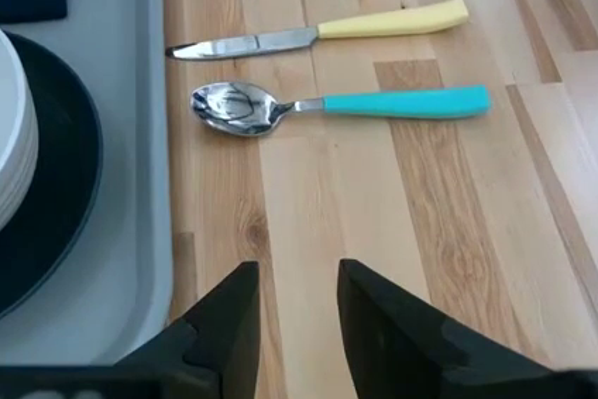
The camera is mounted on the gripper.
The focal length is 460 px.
If the camera had to face the teal handle squarely, which way would it rotate, right or left? -> right
Suppose the robot wants the teal handle dead centre in its view. Should it rotate the camera right or left? -> right
